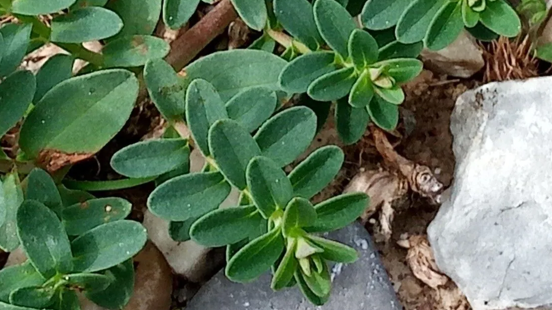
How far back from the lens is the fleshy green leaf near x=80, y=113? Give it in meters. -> 0.193 m
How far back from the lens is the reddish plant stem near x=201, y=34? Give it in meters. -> 0.207 m
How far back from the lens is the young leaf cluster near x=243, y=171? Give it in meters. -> 0.179 m
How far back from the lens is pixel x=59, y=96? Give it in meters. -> 0.192 m
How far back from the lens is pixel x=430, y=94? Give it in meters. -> 0.218 m
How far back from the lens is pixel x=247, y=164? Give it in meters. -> 0.178 m
